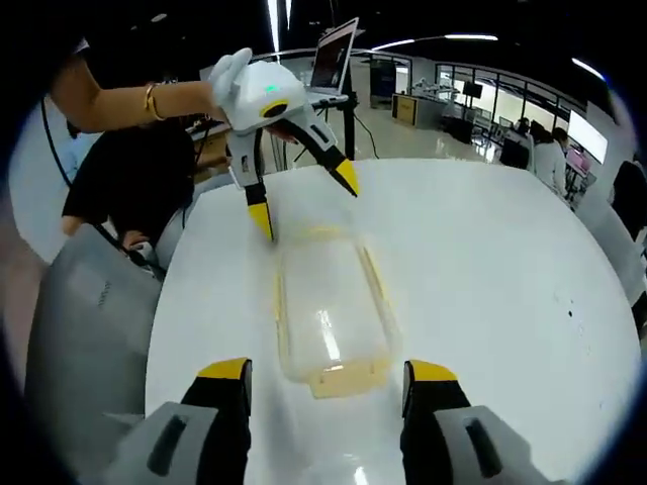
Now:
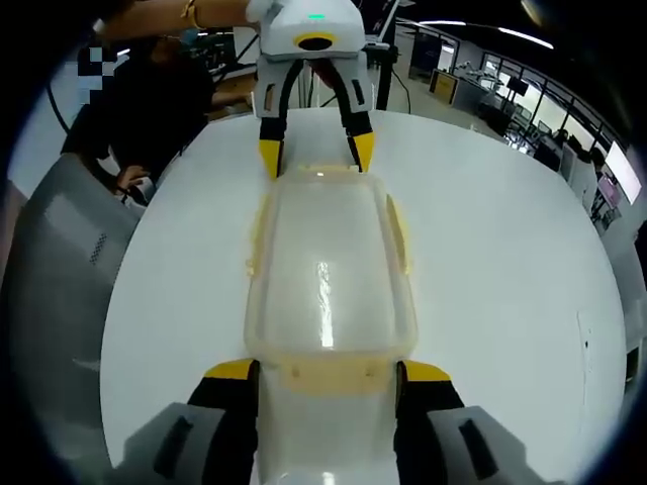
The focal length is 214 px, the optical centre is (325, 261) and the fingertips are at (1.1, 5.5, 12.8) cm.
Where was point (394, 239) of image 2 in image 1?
[374, 279]
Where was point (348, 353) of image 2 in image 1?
[352, 360]
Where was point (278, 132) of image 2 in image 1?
[261, 196]
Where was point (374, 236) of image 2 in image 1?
[359, 278]
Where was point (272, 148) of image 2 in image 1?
[260, 210]
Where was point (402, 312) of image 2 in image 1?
[388, 327]
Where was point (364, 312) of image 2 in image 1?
[360, 331]
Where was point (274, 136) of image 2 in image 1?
[259, 200]
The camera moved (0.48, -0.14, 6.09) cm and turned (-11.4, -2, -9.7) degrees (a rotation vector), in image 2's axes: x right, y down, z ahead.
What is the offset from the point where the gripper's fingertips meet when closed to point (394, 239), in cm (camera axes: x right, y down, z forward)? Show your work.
In image 1: (374, 279)
Lens distortion: too large to triangulate
Depth by eye ≈ 17.2 cm
Right of the camera ≈ 5.8 cm
Down from the camera ≈ -1.8 cm
Offset = (right, down, depth) - fingertips = (5.8, -1.8, 17.2) - (1.1, 5.5, 12.8) = (4.7, -7.3, 4.4) cm
Would closing now pinch that exact spot? no
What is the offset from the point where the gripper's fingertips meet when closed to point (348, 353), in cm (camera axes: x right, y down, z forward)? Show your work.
In image 1: (352, 360)
Lens distortion: too large to triangulate
Depth by eye ≈ 12.6 cm
Right of the camera ≈ 1.4 cm
Down from the camera ≈ 5.8 cm
Offset = (right, down, depth) - fingertips = (1.4, 5.8, 12.6) - (1.1, 5.5, 12.8) = (0.3, 0.3, -0.2) cm
Would closing now pinch that exact spot? yes
